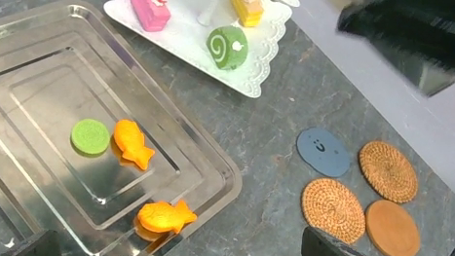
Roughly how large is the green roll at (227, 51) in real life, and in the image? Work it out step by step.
Physical span ≈ 5.8 cm
Endpoints: (227, 26), (227, 69)
Span in the image = 69 - 26 = 43 px
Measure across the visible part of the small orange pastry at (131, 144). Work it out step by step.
Physical span ≈ 6.3 cm
Endpoints: (118, 123), (146, 168)
Span in the image = sqrt((146 - 118)^2 + (168 - 123)^2) = 53 px
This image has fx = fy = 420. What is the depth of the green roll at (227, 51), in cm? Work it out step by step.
Distance from the camera = focal length * physical span / span in the image = 420 * 5.8 / 43 = 56.7 cm
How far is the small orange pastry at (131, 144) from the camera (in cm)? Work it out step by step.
Distance from the camera = focal length * physical span / span in the image = 420 * 6.3 / 53 = 49.9 cm
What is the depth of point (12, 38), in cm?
51.2
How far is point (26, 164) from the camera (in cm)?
44.6
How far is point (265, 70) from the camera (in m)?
0.622
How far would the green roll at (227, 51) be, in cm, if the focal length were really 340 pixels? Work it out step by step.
Distance from the camera = focal length * physical span / span in the image = 340 * 5.8 / 43 = 45.9 cm
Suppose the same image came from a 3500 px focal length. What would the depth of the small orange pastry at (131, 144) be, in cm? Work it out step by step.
Distance from the camera = focal length * physical span / span in the image = 3500 * 6.3 / 53 = 416.0 cm
